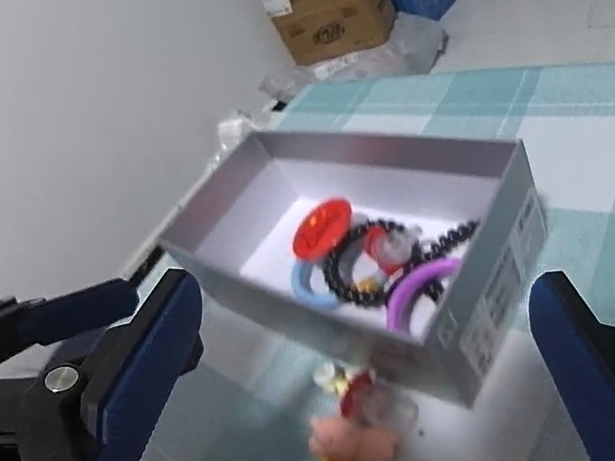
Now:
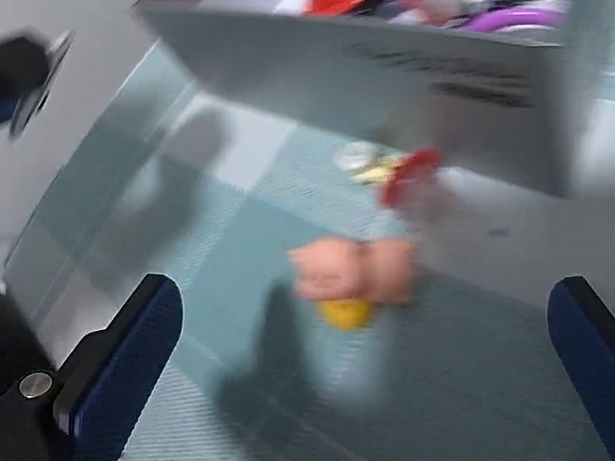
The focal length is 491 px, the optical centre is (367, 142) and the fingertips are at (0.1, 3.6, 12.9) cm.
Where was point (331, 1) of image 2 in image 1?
[309, 243]
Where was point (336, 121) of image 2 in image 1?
[310, 345]
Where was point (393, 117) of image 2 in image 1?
[349, 347]
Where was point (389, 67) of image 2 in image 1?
[332, 329]
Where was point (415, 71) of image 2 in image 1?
[348, 335]
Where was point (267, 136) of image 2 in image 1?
[261, 346]
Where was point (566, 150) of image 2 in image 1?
[468, 380]
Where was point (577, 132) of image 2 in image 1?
[478, 366]
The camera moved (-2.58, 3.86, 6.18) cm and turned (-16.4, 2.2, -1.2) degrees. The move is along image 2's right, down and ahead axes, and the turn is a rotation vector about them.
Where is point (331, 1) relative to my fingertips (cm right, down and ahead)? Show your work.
In image 1: (309, 243)
Lens distortion: too large to triangulate
Depth by eye ≈ 20.1 cm
Right of the camera ≈ -1.5 cm
Down from the camera ≈ -6.0 cm
Offset = (right, down, depth) - fingertips = (-1.5, -6.0, 20.1) - (0.1, 3.6, 12.9) = (-1.6, -9.6, 7.2) cm
Would closing now pinch that exact spot? no
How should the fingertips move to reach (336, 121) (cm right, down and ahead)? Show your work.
In image 1: (310, 345)
Lens distortion: too large to triangulate
Depth by eye ≈ 17.5 cm
Right of the camera = (x - centre x) · depth / focal length = (336 - 367) · 17.5 / 491 = -1.1 cm
Down from the camera = (y - centre y) · depth / focal length = (121 - 142) · 17.5 / 491 = -0.7 cm
Offset = (right, down, depth) - fingertips = (-1.1, -0.7, 17.5) - (0.1, 3.6, 12.9) = (-1.2, -4.3, 4.6) cm
Would closing now pinch that exact spot? no
